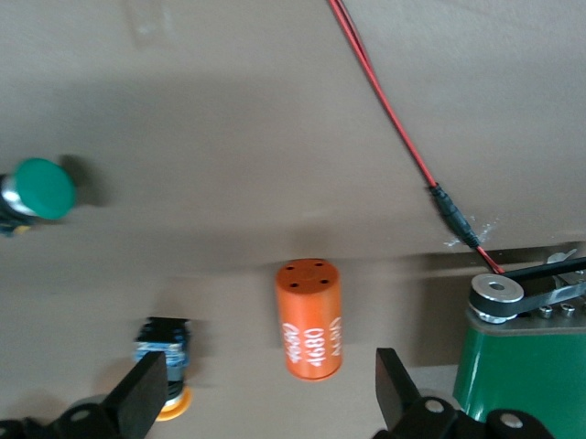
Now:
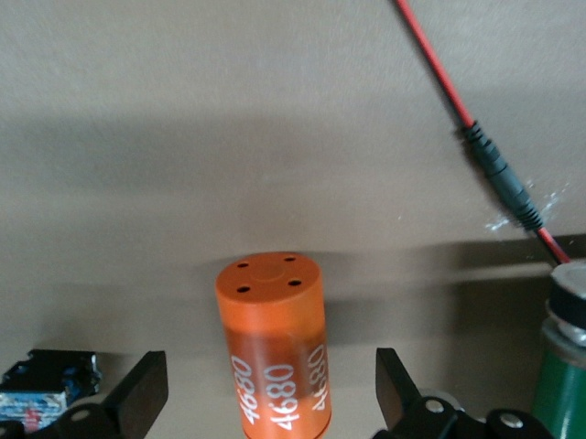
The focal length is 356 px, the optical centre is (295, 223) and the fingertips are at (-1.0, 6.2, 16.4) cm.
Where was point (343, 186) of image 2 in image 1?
[353, 219]
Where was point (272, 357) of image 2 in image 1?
[310, 324]
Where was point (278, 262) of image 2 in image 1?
[312, 266]
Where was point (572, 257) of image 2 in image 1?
[499, 264]
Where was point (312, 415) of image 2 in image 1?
[331, 358]
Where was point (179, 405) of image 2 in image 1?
[245, 351]
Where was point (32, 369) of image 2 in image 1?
[155, 329]
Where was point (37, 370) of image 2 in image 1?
[157, 329]
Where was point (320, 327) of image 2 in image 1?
[338, 308]
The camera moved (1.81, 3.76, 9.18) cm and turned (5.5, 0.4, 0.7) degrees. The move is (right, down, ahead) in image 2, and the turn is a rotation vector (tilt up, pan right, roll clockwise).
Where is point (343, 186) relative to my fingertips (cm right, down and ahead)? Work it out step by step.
Same point in image 1: (353, 219)
Lens distortion: small
With the camera's turn undone = (353, 219) rotated by (-5.5, -0.4, -0.7) degrees = (351, 253)
Parallax in y = 253 - 186 = 67 px
Pixels from centre = 253 - 223 = 30 px
Depth = (focal length * move down - pixels from centre * move ahead) / parallax = (356 * 3.76 - 30 * 9.18) / 67 = (1338.56 - 275.4) / 67 = 1063.16 / 67 = 15.9 cm
Right of the camera = (x - centre x) * depth / focal length = (343 - 295) * 15.9 / 356 = 2.1 cm
Down from the camera = (y - centre y) * depth / focal length = (186 - 223) * 15.9 / 356 = -1.7 cm
From the fingertips = (right, down, depth) - fingertips = (2.1, -1.7, 15.9) - (-1.0, 6.2, 16.4) = (3.1, -7.9, -0.5) cm
Would the fingertips close on that exact spot? no
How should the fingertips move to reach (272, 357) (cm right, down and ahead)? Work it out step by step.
Same point in image 1: (310, 324)
Lens distortion: small
With the camera's turn undone = (310, 324) rotated by (-5.5, -0.4, -0.7) degrees = (309, 362)
Parallax in x = 309 - 272 = 37 px
Pixels from centre = 309 - 295 = 14 px
Depth = (focal length * move right - pixels from centre * move ahead) / parallax = (356 * 1.81 - 14 * 9.18) / 37 = (644.36 - 128.52) / 37 = 515.84 / 37 = 13.9 cm
Right of the camera = (x - centre x) * depth / focal length = (272 - 295) * 13.9 / 356 = -0.9 cm
Down from the camera = (y - centre y) * depth / focal length = (357 - 223) * 13.9 / 356 = 5.2 cm
From the fingertips = (right, down, depth) - fingertips = (-0.9, 5.2, 13.9) - (-1.0, 6.2, 16.4) = (0.1, -1.0, -2.5) cm
Would the fingertips close on that exact spot? maybe
